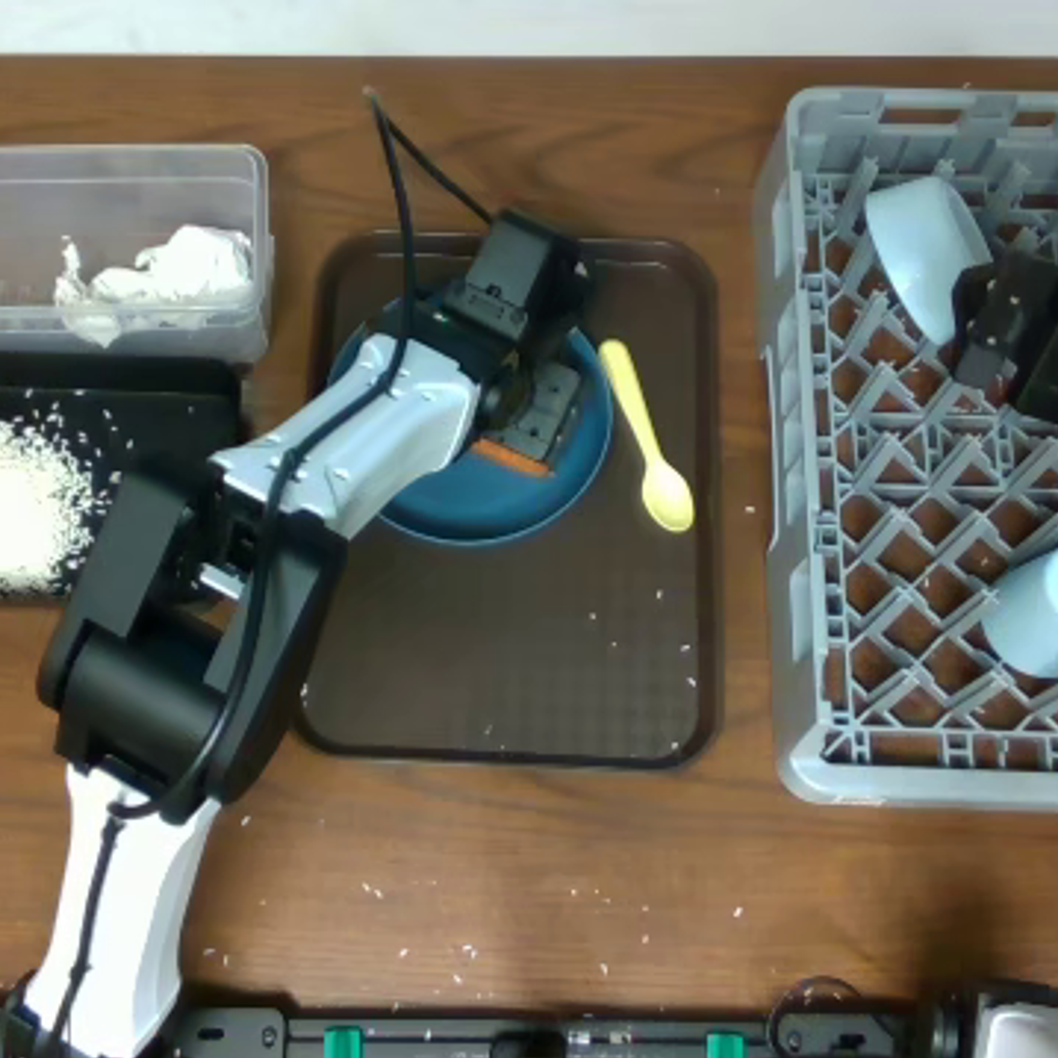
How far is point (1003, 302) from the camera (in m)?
0.622
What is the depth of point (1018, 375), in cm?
62.8
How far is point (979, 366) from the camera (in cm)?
64.4
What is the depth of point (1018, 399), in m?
0.624
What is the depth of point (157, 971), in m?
0.671
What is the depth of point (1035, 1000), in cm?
68.8
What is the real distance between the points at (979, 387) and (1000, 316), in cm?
3.9
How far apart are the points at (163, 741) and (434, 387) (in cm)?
22.2
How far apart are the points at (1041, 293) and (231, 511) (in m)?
0.384
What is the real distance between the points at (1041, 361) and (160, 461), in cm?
39.8
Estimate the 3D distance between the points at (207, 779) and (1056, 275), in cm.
44.1
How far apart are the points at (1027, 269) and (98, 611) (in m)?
0.439
